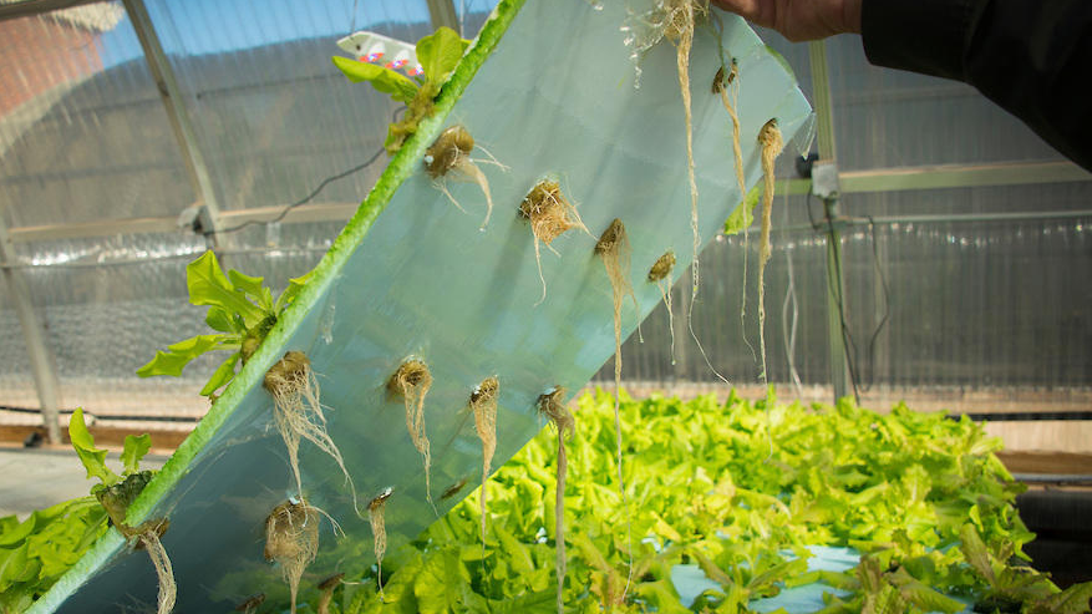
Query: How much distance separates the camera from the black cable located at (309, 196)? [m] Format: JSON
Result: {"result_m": 1.986}
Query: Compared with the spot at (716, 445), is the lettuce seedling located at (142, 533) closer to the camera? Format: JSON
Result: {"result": true}
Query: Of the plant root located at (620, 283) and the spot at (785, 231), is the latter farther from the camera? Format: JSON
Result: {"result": true}
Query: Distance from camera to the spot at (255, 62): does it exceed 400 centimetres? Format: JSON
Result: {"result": false}
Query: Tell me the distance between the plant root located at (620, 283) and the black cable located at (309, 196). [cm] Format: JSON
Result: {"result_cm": 133.6}
